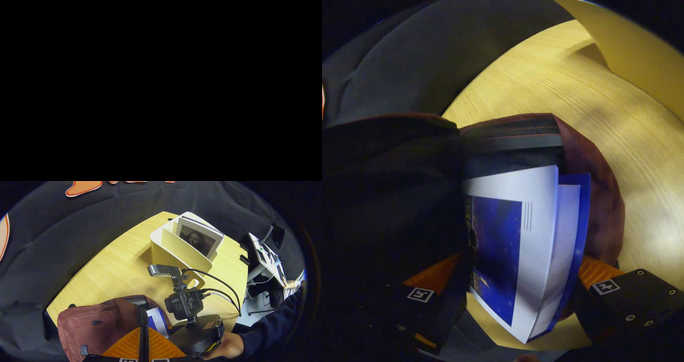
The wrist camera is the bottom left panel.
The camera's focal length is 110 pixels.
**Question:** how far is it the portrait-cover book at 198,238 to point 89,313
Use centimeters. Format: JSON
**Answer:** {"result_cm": 50.7}

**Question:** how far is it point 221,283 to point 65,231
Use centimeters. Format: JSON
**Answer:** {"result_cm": 74.5}

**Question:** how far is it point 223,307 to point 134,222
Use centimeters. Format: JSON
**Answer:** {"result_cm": 76.9}

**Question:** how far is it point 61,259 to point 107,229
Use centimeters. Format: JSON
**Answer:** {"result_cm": 27.8}

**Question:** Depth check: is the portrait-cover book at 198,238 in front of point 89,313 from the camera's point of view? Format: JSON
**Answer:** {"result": false}

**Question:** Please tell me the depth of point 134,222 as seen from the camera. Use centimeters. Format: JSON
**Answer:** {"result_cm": 65.8}

